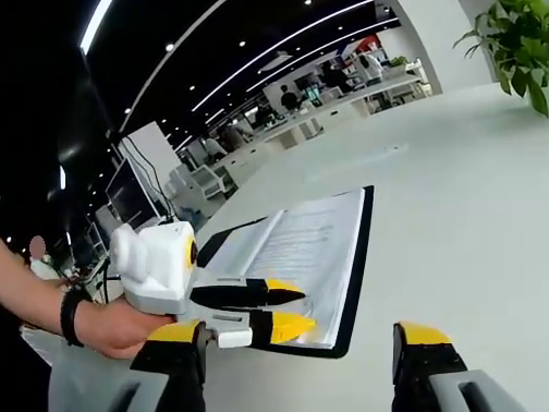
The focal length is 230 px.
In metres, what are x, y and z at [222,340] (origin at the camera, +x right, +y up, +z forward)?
(-0.047, -0.114, 0.170)

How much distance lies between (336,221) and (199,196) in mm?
3664

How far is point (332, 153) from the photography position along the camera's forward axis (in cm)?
72.8

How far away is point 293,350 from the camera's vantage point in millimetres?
200

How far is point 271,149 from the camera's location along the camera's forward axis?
9.493 feet

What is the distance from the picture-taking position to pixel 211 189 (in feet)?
11.622

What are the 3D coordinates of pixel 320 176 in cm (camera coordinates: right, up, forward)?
(12.2, 8.1, 60.1)

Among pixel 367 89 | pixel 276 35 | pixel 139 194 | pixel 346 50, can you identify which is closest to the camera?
pixel 139 194

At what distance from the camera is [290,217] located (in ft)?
1.472

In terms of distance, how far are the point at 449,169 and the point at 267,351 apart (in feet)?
1.269

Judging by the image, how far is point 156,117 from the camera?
4.536 m

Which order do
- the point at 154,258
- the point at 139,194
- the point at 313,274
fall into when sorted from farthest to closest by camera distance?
the point at 139,194
the point at 313,274
the point at 154,258

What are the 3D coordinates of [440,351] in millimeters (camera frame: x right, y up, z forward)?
(58, -50, 53)

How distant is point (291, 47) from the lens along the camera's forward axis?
5173 mm

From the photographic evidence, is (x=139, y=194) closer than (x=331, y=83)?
Yes

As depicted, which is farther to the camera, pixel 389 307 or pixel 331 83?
pixel 331 83

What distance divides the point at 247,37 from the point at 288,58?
6.546ft

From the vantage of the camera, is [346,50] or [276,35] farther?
[346,50]

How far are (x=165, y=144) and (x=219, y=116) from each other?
164.1cm

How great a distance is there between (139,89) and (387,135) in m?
4.055

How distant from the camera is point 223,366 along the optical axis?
0.737 ft

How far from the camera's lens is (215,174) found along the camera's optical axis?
3.392 metres

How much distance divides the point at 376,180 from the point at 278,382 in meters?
0.378
